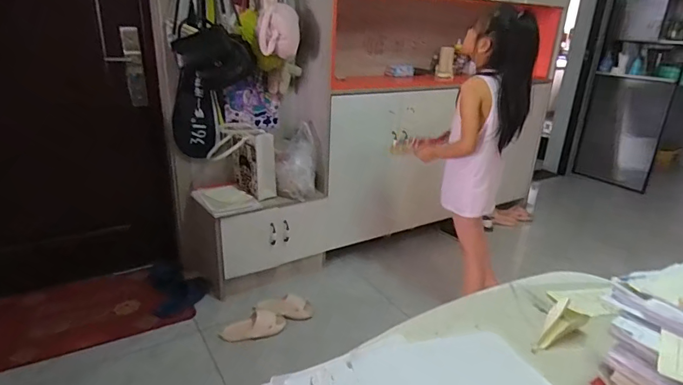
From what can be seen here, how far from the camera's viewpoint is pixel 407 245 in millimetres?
2467

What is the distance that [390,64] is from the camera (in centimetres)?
238.9

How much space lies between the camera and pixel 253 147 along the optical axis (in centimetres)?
185.8

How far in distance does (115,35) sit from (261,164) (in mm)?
790

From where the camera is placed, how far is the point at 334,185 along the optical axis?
6.932 ft

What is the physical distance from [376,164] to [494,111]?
0.824m

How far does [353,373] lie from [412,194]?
201.2 centimetres

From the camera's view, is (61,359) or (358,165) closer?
(61,359)

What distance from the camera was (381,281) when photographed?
2190 millimetres

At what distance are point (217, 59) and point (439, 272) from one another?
4.943 ft

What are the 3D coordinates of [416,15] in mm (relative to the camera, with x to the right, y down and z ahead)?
(428, -1012, 2453)

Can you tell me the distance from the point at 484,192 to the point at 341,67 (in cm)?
94.7

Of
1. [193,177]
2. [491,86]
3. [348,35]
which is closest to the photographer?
[491,86]

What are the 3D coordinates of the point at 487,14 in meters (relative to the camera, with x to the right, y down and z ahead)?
(0.501, -0.609, 1.471)

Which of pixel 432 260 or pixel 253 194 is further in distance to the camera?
pixel 432 260

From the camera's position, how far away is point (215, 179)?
6.587ft

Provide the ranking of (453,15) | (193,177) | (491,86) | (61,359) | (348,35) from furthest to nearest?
(453,15)
(348,35)
(193,177)
(61,359)
(491,86)

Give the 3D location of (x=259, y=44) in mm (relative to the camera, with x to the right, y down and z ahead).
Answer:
(-328, -592, 1718)

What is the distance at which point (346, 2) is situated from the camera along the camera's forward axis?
2110mm

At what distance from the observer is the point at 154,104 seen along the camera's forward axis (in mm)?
1975

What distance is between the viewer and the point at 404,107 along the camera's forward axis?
7.135 ft

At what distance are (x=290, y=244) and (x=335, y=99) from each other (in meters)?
0.709

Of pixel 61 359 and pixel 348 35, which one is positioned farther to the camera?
pixel 348 35
